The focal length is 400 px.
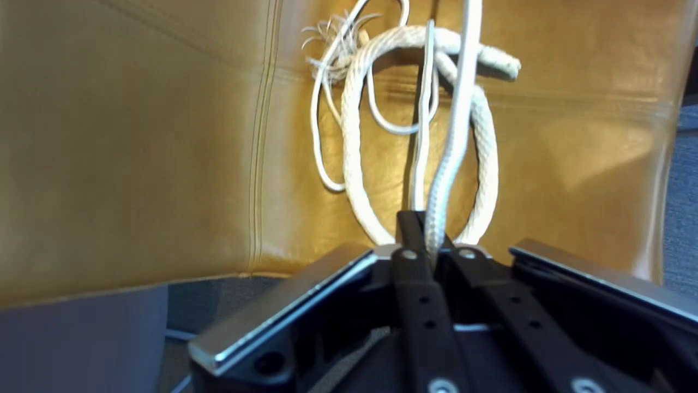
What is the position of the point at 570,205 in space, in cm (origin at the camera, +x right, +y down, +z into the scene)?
(21.7, 0.8, 39.1)

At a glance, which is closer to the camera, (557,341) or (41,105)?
(557,341)

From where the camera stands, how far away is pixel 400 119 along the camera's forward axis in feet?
1.335

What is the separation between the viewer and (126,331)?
0.747 metres

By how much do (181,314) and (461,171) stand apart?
1148 millimetres

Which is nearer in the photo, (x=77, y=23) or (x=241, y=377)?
(x=241, y=377)

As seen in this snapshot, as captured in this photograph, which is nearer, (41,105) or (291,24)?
(41,105)

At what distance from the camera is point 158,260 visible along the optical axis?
294mm

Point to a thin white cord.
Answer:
[461,109]

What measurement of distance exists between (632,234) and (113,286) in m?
0.447

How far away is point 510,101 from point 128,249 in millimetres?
358

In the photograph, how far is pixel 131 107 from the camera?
264mm

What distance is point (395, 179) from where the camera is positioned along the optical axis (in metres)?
0.409

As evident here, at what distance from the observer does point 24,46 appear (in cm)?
19.7

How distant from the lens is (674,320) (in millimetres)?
97

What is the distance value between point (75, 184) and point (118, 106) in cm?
5.7

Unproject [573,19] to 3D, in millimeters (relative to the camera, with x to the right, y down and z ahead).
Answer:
(215, -170, 384)

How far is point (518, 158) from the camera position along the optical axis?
396 millimetres
